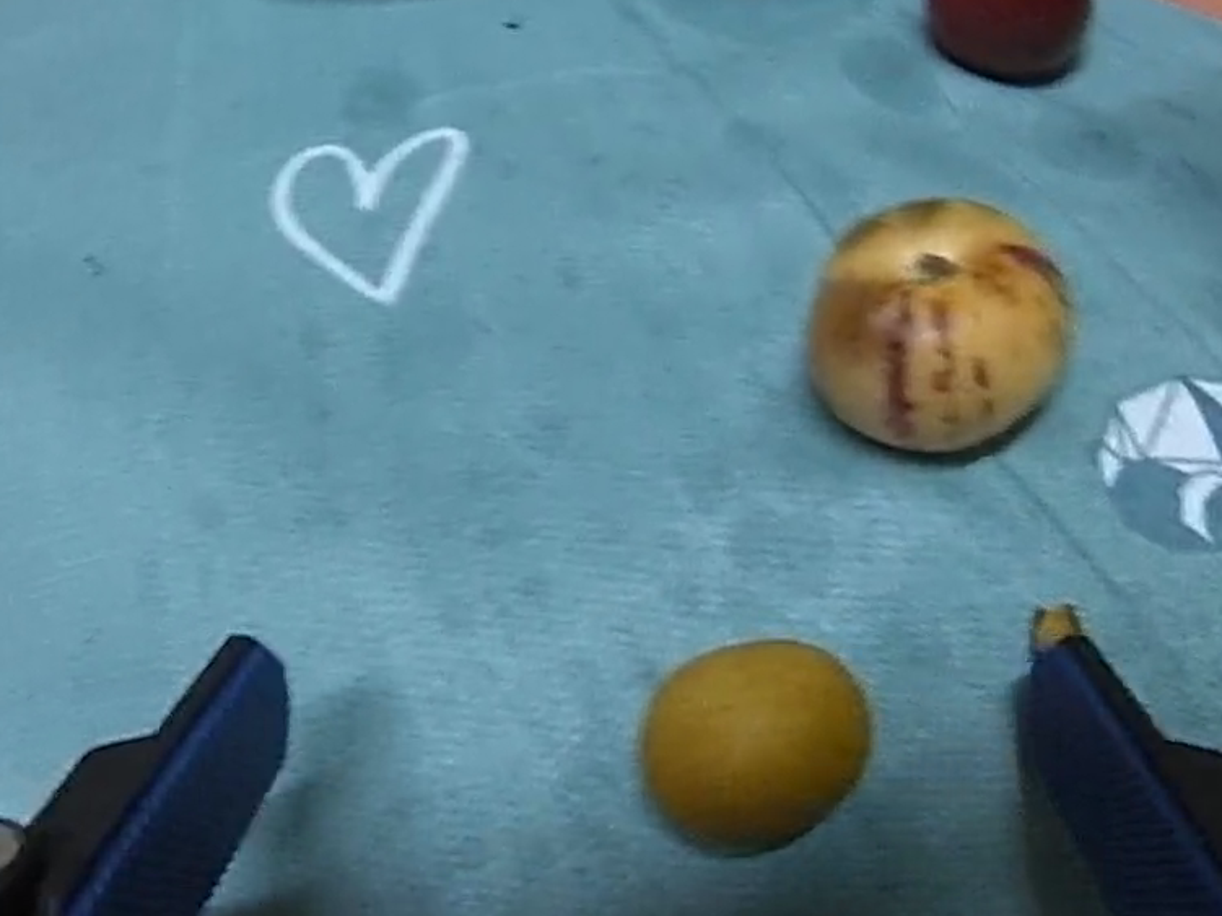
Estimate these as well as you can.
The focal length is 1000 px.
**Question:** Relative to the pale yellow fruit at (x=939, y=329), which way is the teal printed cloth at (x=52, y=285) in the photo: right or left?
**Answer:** Left.

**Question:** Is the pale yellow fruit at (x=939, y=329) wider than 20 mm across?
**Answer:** Yes.

